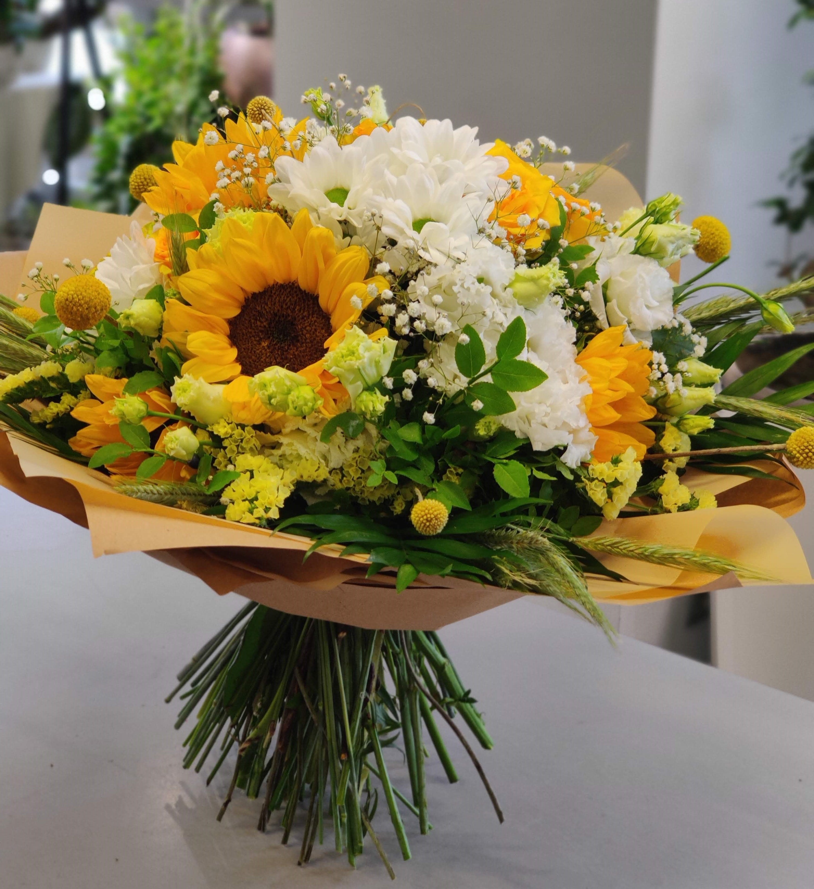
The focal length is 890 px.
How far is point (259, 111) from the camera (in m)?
0.697
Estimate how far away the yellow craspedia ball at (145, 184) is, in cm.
74.0
